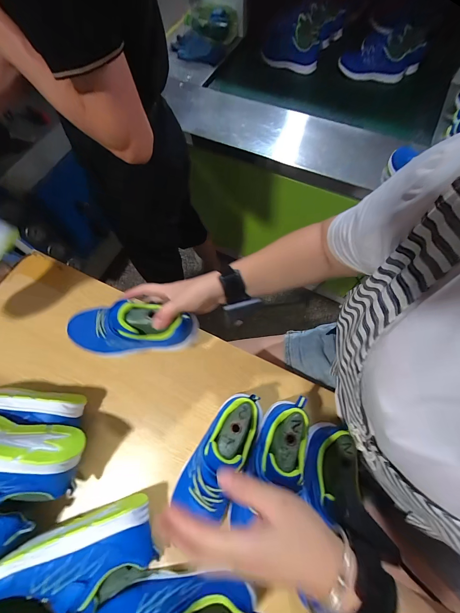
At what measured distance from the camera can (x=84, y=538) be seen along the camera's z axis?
34.9 cm

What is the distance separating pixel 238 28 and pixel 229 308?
4.062 feet

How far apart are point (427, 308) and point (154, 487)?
1.561ft

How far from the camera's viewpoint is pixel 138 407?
486 mm

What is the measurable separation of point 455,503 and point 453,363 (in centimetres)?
10.8

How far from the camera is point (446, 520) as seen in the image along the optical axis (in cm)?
21.0

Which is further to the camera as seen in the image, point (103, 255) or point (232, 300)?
point (103, 255)

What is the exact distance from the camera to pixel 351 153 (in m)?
0.804

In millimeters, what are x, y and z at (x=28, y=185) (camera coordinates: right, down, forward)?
(-806, -484, 1044)

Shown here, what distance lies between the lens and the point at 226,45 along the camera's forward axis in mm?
1033

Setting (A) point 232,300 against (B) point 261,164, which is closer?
(A) point 232,300

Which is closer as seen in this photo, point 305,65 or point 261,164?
point 261,164

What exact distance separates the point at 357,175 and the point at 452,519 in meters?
0.845

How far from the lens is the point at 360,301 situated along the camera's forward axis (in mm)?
311

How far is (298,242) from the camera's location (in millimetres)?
435

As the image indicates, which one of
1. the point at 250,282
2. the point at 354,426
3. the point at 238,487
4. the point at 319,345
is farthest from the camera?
the point at 319,345

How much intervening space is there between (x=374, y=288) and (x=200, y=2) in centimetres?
140.5

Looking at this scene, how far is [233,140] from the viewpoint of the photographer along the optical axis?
82.5cm

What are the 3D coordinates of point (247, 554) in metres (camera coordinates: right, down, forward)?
(0.015, 0.207, 0.218)

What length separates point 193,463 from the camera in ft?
1.332

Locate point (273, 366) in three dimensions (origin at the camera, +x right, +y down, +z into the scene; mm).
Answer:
(84, 115, 501)

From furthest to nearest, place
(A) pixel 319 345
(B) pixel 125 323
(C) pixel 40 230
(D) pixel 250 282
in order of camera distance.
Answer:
1. (C) pixel 40 230
2. (A) pixel 319 345
3. (D) pixel 250 282
4. (B) pixel 125 323

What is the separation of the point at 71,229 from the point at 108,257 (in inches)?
8.90
